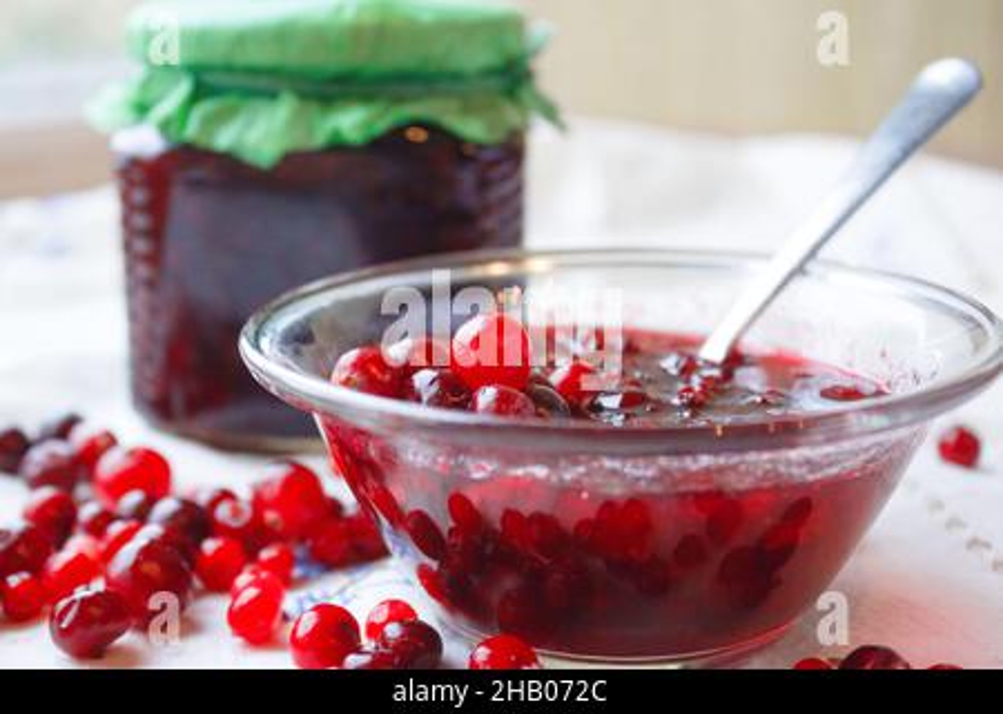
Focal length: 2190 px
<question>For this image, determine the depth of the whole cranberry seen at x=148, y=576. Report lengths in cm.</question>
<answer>40.3 centimetres</answer>
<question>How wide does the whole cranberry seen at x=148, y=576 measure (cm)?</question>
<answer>1.6 centimetres</answer>
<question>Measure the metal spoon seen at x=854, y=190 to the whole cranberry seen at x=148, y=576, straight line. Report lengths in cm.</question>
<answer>16.2 centimetres</answer>
